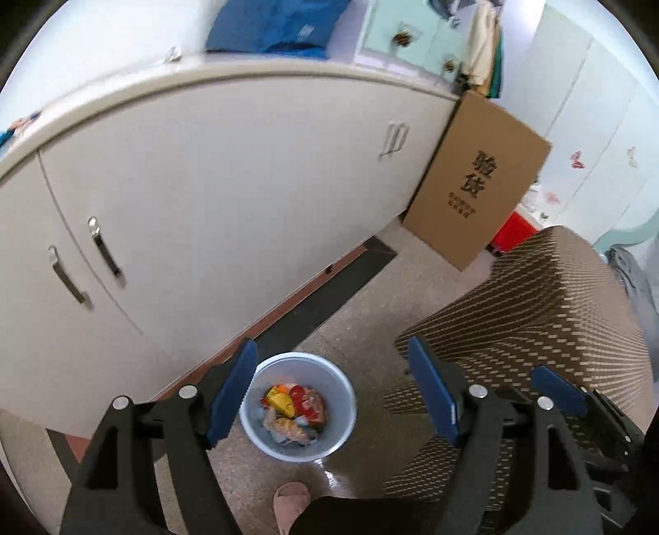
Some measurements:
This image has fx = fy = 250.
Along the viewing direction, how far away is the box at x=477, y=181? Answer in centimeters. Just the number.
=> 95.9
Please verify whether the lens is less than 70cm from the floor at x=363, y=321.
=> No
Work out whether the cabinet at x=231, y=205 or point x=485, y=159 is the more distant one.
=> point x=485, y=159
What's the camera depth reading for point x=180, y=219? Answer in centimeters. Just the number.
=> 31.7
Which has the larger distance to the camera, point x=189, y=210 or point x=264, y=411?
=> point x=264, y=411
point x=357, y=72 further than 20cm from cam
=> Yes
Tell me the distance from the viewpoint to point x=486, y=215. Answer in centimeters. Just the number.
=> 101.9
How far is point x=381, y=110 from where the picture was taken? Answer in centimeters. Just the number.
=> 51.1
